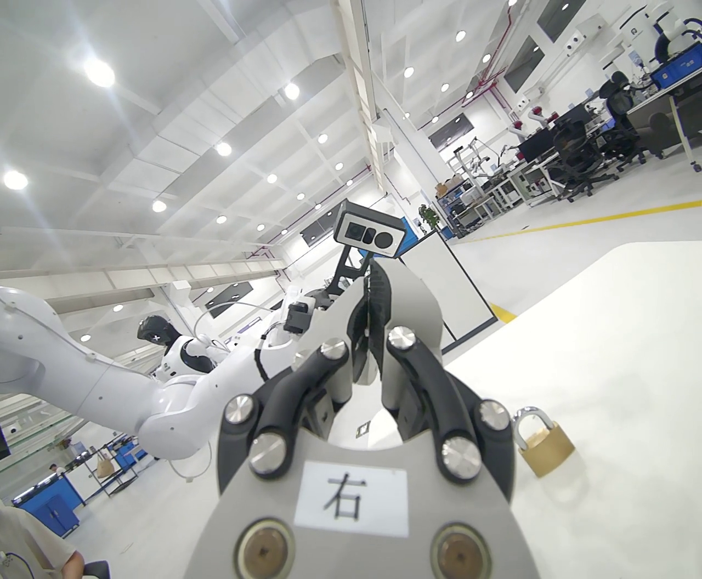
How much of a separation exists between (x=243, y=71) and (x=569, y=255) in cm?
378.5

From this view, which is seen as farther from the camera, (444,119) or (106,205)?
(444,119)

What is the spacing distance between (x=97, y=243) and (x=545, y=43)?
9041 mm

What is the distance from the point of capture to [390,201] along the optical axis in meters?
6.183

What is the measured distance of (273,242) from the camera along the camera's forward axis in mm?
6327

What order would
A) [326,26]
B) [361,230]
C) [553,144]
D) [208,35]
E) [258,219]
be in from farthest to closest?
[258,219] > [553,144] > [326,26] > [208,35] > [361,230]

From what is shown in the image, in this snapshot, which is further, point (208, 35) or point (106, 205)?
point (106, 205)

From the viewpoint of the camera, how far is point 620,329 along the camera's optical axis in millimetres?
311

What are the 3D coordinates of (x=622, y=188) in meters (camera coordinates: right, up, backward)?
(3.014, 0.972, -2.807)

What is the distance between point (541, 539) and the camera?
0.181 meters

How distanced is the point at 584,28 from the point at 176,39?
6.615 meters

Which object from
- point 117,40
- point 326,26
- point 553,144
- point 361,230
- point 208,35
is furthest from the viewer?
point 553,144

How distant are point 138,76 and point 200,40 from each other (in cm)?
69.9

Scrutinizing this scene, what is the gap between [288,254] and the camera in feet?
20.696

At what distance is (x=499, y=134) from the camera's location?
5.796 m

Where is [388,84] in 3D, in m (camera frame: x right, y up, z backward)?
(0.515, 3.234, -4.343)

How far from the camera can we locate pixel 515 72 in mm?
5802

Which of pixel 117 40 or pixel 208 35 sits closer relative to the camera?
pixel 117 40

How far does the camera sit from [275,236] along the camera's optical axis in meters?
6.399

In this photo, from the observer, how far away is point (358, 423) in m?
2.034

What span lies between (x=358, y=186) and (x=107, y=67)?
15.713ft

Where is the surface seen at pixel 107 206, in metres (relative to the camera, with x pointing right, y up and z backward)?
(-3.395, 0.916, -3.255)

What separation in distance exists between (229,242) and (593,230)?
19.669 feet
